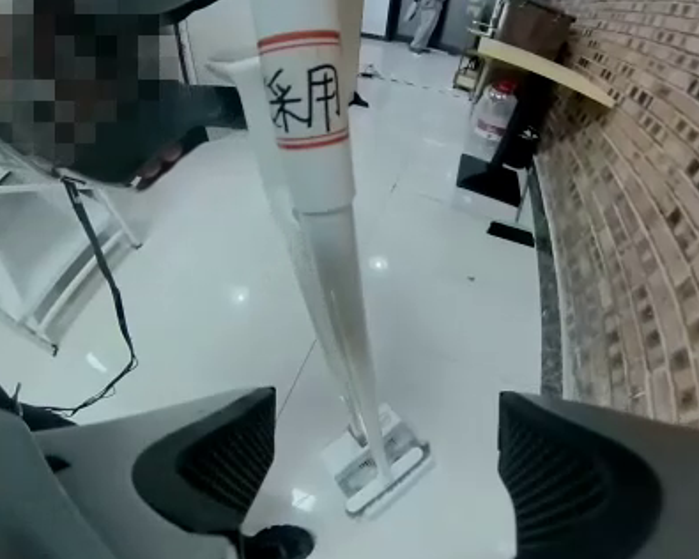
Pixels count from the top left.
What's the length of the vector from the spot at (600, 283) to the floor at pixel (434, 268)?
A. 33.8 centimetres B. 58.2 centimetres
B
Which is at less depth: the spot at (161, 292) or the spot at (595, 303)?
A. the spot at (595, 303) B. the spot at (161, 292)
A
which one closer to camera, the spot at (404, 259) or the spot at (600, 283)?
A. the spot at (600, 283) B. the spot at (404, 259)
A
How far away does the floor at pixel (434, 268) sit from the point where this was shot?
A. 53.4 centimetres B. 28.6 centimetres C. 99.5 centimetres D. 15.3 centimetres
C
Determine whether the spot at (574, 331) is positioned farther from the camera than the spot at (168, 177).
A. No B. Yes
A
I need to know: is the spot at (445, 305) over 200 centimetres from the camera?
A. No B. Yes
A
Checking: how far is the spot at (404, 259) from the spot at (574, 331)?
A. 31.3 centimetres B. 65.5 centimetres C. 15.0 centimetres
B
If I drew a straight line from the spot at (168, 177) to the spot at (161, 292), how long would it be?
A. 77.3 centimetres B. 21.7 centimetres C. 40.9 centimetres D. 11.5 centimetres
A
